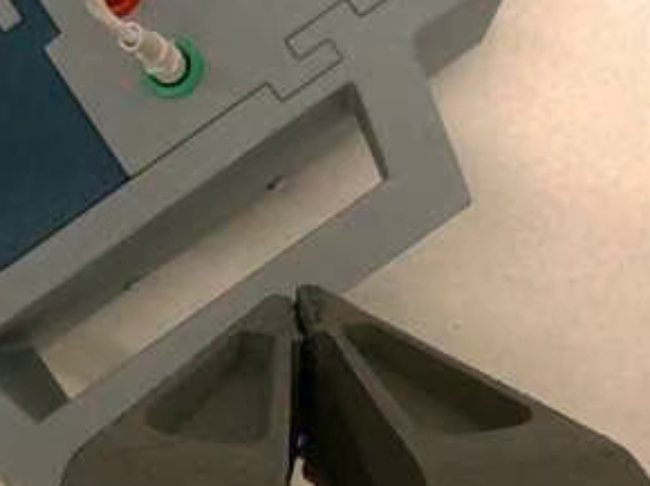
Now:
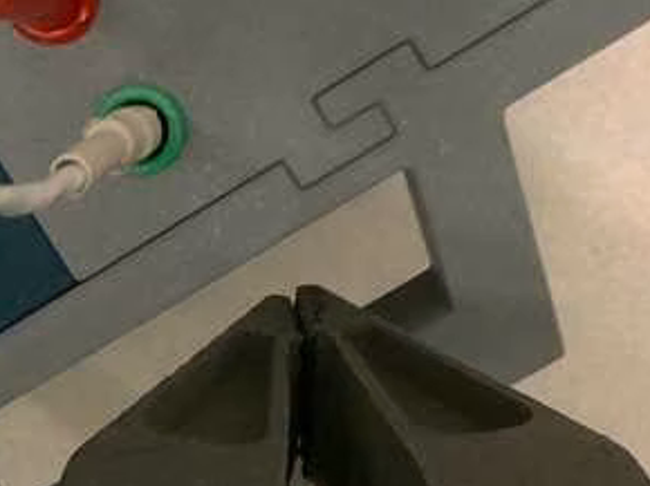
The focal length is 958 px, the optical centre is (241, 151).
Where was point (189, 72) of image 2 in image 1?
[202, 30]
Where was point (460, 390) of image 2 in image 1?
on the gripper
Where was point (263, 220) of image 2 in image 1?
[255, 124]
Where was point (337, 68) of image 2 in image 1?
[299, 20]
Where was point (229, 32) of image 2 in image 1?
[228, 2]
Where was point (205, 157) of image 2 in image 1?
[215, 84]
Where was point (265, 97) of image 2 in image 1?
[253, 42]
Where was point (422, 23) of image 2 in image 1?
out of view
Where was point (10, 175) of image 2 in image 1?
[82, 108]
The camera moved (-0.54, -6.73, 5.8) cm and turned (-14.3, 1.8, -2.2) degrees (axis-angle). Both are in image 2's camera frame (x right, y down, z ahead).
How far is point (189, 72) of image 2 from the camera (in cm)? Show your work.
In image 1: (202, 30)
Lens distortion: small
With the camera's turn undone = (202, 30) rotated by (14.3, -1.8, 2.2) degrees = (178, -229)
Parallax in y = -229 - 72 = -301 px
Pixels from centre = -229 - 151 = -380 px
Depth = (focal length × move down - pixels from centre × move ahead) / parallax = (958 × (-6.73) - (-380) × 5.8) / (-301) = (-6447.34 - (-2204)) / (-301) = -4243.34 / (-301) = 14.1 cm
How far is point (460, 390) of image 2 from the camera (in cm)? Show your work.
In image 1: it moves with the camera, so can't triangulate
Estimated depth ≈ 9.8 cm
